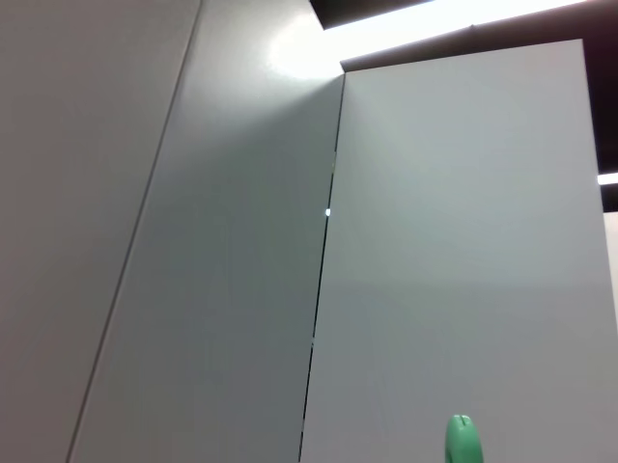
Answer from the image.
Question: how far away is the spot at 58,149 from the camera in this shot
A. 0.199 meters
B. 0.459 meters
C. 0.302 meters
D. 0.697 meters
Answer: B. 0.459 meters

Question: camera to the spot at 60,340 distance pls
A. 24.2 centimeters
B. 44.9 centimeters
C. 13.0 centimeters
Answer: B. 44.9 centimeters

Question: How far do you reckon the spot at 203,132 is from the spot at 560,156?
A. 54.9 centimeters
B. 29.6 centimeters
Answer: A. 54.9 centimeters

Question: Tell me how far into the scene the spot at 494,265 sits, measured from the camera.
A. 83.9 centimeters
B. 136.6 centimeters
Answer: A. 83.9 centimeters

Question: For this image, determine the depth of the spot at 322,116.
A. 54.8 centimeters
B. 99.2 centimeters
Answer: B. 99.2 centimeters

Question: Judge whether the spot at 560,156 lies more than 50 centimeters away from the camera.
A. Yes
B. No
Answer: A. Yes

